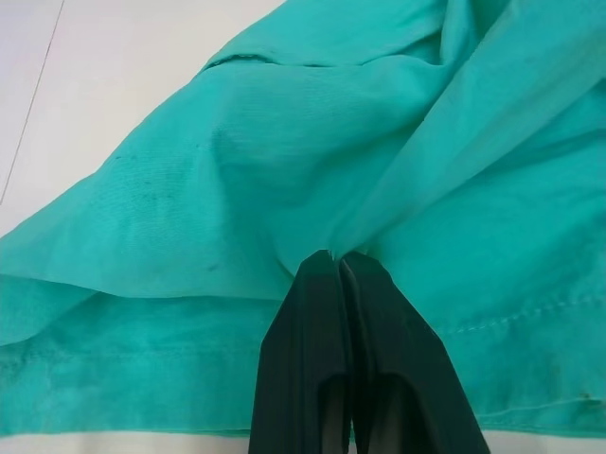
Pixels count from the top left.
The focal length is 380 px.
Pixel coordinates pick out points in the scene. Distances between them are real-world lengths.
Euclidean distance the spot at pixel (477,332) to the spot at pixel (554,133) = 5.9 cm
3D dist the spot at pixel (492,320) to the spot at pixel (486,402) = 2.1 cm
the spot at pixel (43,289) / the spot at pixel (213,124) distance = 7.6 cm
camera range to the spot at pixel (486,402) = 9.2 cm
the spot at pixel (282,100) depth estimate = 9.7 cm
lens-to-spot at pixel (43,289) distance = 11.4 cm
